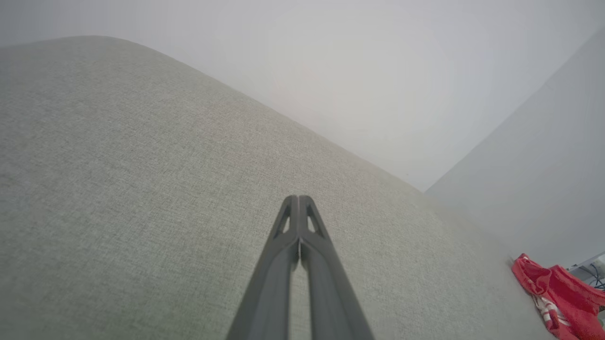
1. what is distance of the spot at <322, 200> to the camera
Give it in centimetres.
~28.7 cm.
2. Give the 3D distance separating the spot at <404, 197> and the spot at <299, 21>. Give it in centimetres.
~47.0 cm.
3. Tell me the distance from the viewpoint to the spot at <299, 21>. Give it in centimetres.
~55.5 cm.
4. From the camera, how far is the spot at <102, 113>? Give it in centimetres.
~23.0 cm.
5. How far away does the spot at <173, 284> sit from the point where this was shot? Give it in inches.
~6.2 in.
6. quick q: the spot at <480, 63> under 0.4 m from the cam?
No.
